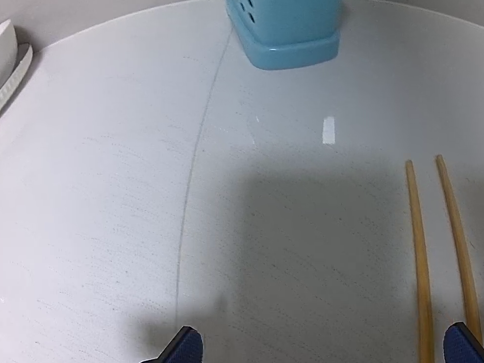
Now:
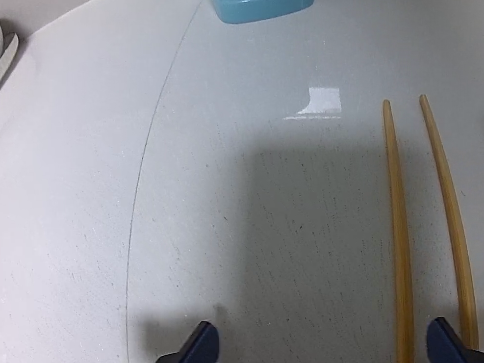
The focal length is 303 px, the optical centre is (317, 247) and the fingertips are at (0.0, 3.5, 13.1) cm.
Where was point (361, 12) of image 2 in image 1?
[380, 64]
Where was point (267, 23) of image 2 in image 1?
[297, 71]
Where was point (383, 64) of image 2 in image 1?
[400, 118]
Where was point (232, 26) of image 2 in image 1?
[264, 72]
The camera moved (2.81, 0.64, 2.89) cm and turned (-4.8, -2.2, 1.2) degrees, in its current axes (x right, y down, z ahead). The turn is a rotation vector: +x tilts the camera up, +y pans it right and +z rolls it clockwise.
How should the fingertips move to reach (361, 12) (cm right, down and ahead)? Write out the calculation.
Match in image 1: (380, 64)
Lens distortion: significant, but it mostly cancels in the depth
Without the rotation = (380, 64) rotated by (4.8, 2.2, -1.2) degrees = (392, 24)
Disparity in x = 392 − 361 = 31 px
Pixels from centre = 392 − 317 = 75 px
Depth = (focal length × move right − pixels from centre × move ahead) ÷ disparity = (303 × 2.81 − 75 × 2.89) ÷ 31 = (851.43 − 216.75) ÷ 31 = 634.68 ÷ 31 = 20.5 cm
Right of the camera ≈ 3.9 cm
Down from the camera ≈ -20.7 cm
From the fingertips = (right, down, depth) − fingertips = (3.9, -20.7, 20.5) − (0.0, 3.5, 13.1) = (3.9, -24.2, 7.4) cm
Would the fingertips close on that exact spot? no
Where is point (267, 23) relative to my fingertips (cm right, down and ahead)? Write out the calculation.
Match in image 1: (297, 71)
Lens distortion: too large to triangulate
Depth ≈ 20.5 cm
Right of the camera ≈ -4.2 cm
Down from the camera ≈ -19.2 cm
From the fingertips = (right, down, depth) − fingertips = (-4.2, -19.2, 20.5) − (0.0, 3.5, 13.1) = (-4.2, -22.7, 7.4) cm
Would the fingertips close on that exact spot? no
